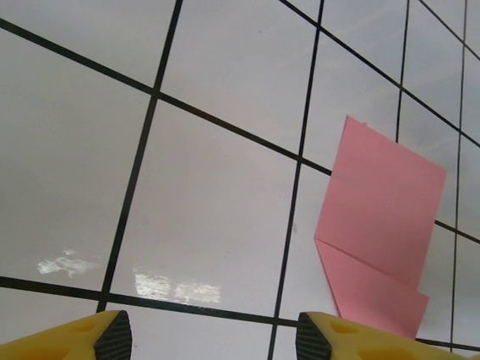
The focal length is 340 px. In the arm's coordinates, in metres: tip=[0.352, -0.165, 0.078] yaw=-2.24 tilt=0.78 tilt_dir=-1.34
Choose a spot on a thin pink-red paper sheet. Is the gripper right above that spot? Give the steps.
Thin pink-red paper sheet: pixel (384, 192)
Going straight down, the gripper lands at: (132, 295)
Error right in the picture: about 0.192 m
Error up in the picture: about 0.063 m
Picture right, in the arm's axes = (cos(yaw), sin(yaw)) = (cos(-2.24), sin(-2.24)) = (-0.620, -0.784)
Picture up, in the arm's axes = (-sin(yaw), cos(yaw)) = (0.784, -0.620)
Move = error right * picture right + error up * picture up = 0.192 * (-0.620, -0.784) + 0.063 * (0.784, -0.620) = (-0.070, -0.190) m
Goal = tip + move = (0.352, -0.165) + (-0.070, -0.190) = (0.282, -0.355) m
Length of the move = sqrt((-0.070)^2 + (-0.190)^2) = 0.202 m
Lined up (within 0.02 m)? 0.202 >= 0.02, so no
